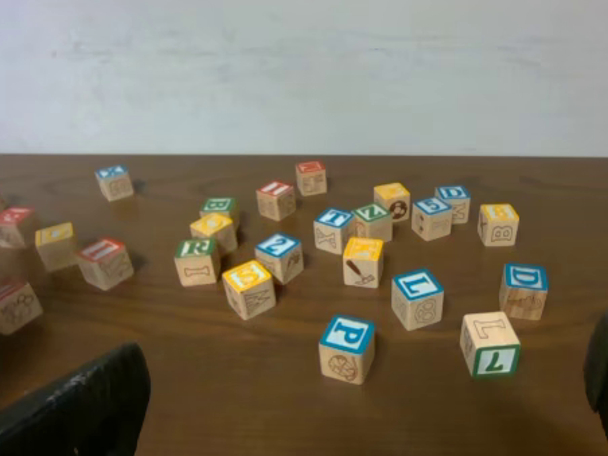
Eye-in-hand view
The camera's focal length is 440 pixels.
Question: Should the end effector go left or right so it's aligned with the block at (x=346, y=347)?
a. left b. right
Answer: a.

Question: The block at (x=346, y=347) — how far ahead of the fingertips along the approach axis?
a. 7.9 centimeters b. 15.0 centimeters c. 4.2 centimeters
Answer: b.

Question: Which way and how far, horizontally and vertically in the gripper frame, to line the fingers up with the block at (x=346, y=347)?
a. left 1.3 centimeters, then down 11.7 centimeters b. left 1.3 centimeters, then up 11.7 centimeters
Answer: a.

